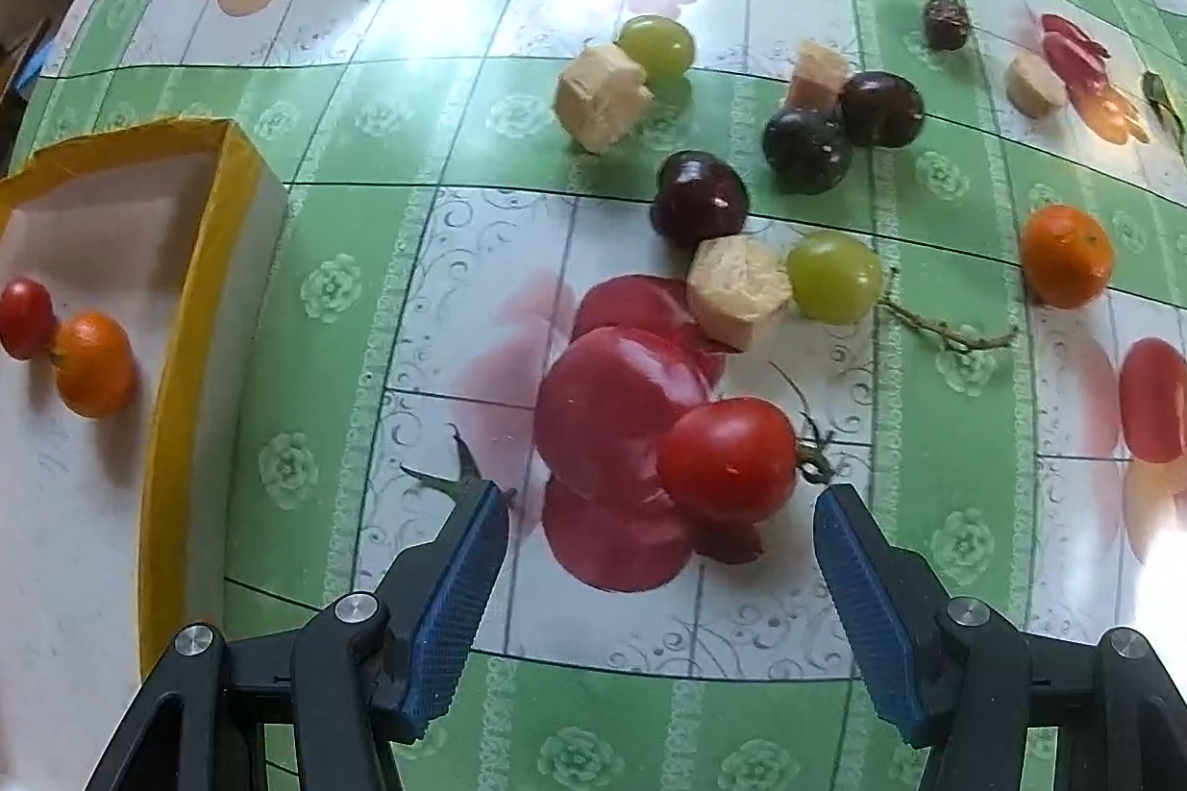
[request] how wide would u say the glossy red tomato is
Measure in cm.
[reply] 3.4
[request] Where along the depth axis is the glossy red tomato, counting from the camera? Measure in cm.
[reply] 13.3
